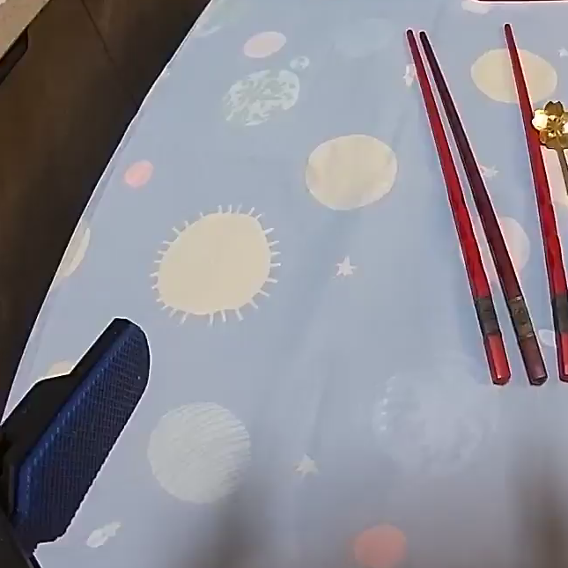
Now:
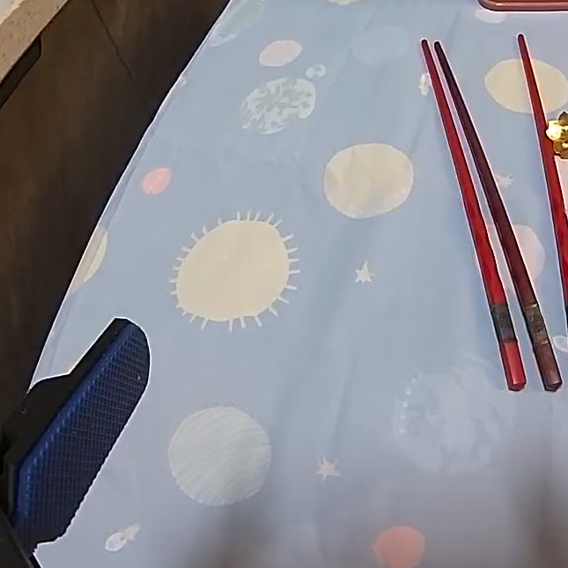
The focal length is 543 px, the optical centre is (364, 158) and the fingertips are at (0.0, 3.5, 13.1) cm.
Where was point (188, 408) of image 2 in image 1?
[169, 403]
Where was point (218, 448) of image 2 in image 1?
[199, 444]
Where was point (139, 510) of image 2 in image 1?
[121, 506]
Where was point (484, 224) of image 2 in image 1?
[469, 216]
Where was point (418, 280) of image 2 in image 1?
[400, 273]
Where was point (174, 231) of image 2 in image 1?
[156, 224]
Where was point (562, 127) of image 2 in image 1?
[548, 116]
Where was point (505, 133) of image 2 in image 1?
[491, 124]
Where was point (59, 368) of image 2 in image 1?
[54, 367]
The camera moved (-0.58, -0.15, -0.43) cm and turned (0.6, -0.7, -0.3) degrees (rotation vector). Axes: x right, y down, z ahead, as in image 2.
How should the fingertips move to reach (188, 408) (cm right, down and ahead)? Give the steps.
Same point in image 1: (169, 403)
Lens distortion: too large to triangulate
Depth by eye ≈ 22.1 cm
Right of the camera ≈ -8.0 cm
Down from the camera ≈ 11.5 cm
Offset = (right, down, depth) - fingertips = (-8.0, 11.5, 22.1) - (0.0, 3.5, 13.1) = (-8.0, 8.0, 9.0) cm
Between the fingers? no
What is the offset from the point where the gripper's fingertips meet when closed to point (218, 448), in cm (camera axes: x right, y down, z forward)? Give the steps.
Same point in image 1: (199, 444)
Lens distortion: too large to triangulate
Depth by eye ≈ 20.7 cm
Right of the camera ≈ -6.4 cm
Down from the camera ≈ 12.7 cm
Offset = (right, down, depth) - fingertips = (-6.4, 12.7, 20.7) - (0.0, 3.5, 13.1) = (-6.4, 9.2, 7.6) cm
Between the fingers? no
